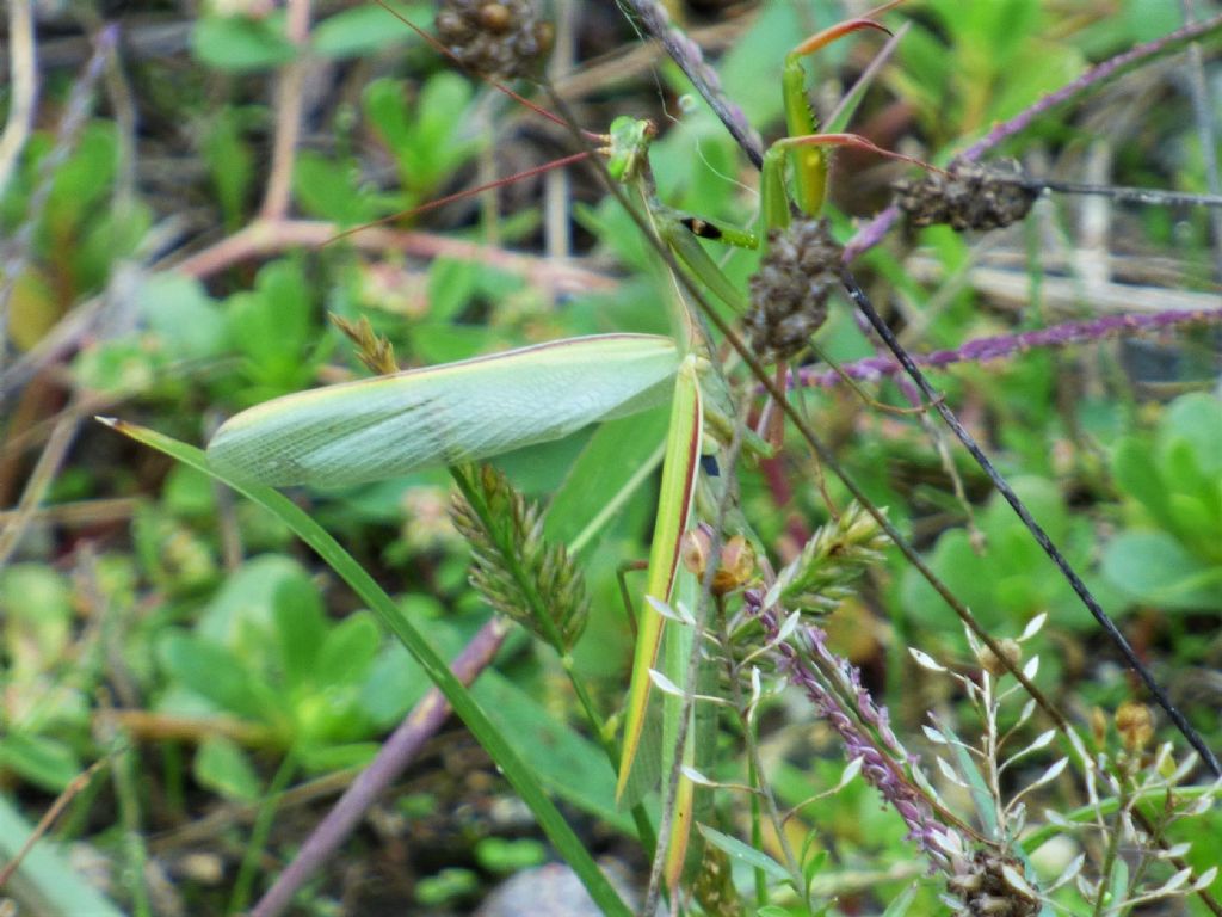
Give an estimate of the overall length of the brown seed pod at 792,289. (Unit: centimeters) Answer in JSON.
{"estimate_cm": 1.3}
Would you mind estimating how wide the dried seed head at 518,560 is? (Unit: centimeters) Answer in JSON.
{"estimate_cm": 1.0}
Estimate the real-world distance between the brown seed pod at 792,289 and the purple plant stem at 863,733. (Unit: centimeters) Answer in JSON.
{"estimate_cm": 4.3}
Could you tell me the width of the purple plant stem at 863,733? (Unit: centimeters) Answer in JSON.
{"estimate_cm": 0.5}
